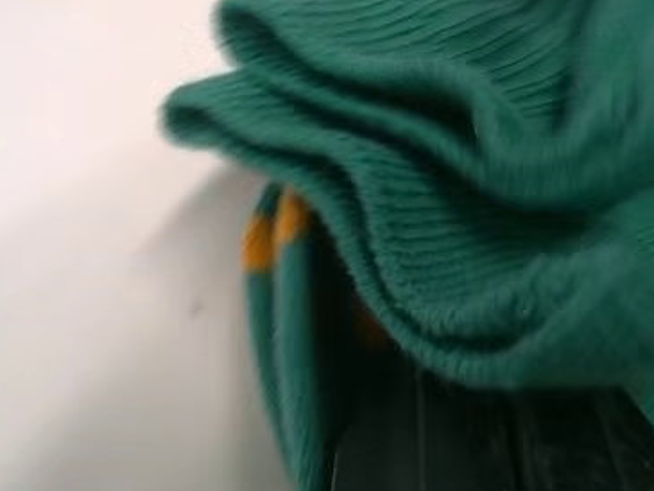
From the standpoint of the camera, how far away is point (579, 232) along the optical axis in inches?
2.82

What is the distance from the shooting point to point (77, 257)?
0.108 metres

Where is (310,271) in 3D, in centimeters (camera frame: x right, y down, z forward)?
(-0.2, 0.3, 7.5)

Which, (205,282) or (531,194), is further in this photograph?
(205,282)

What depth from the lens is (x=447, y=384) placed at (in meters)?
0.065

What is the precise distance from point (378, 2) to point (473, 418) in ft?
0.167

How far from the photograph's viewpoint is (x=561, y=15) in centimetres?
9.8

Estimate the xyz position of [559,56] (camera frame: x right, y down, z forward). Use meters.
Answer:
(0.031, -0.026, 0.092)

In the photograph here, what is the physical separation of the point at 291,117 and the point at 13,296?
0.183 feet

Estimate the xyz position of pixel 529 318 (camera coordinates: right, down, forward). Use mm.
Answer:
(17, 6, 59)

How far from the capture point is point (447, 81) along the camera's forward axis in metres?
0.068

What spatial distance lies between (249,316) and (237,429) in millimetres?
14

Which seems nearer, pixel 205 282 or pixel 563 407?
pixel 563 407

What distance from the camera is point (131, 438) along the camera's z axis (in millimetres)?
94

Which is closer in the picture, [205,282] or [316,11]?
[316,11]

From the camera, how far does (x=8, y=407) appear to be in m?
0.097

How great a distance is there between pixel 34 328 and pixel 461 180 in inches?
2.55

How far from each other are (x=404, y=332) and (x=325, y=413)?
0.049 feet

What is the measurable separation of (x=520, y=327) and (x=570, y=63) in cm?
4.8

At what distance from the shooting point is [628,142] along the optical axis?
2.90 inches

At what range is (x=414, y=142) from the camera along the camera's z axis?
6.9cm
